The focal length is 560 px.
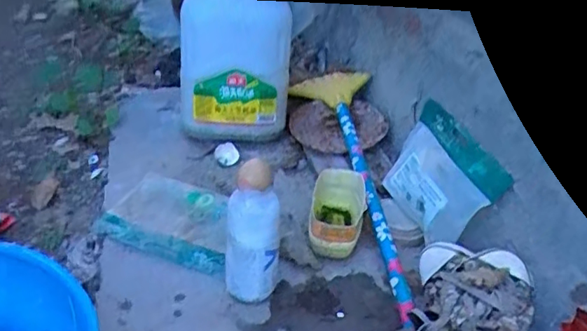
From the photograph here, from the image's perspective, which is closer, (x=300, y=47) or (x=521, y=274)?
(x=521, y=274)

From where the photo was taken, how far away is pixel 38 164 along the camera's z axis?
108.7 centimetres

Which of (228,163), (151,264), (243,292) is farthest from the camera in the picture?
(228,163)

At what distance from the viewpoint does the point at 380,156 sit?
1.075 meters

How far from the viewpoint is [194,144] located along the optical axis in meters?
1.092

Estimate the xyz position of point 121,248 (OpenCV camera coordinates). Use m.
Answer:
(-0.248, 0.119, 0.809)

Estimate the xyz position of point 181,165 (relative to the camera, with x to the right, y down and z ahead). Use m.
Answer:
(-0.207, -0.001, 1.040)

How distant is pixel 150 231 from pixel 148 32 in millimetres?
1044

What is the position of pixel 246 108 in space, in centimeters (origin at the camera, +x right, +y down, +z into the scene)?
(-8.6, -10.4, 102.7)

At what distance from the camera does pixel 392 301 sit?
740mm

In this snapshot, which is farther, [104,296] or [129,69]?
[129,69]

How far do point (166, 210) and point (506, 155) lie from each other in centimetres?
51.2

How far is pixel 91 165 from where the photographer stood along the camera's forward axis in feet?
3.504

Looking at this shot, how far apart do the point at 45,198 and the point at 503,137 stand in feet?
2.429

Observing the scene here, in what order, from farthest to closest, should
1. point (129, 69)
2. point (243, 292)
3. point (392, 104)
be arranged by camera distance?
1. point (129, 69)
2. point (392, 104)
3. point (243, 292)

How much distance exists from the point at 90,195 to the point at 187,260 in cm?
30.5

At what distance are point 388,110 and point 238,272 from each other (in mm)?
517

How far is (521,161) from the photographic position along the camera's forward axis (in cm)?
70.2

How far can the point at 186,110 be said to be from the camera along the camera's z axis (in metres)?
1.079

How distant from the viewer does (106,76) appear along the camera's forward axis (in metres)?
1.294

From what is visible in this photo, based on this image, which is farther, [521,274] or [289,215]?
[289,215]

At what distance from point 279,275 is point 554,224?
353mm

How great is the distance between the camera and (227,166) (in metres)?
0.988
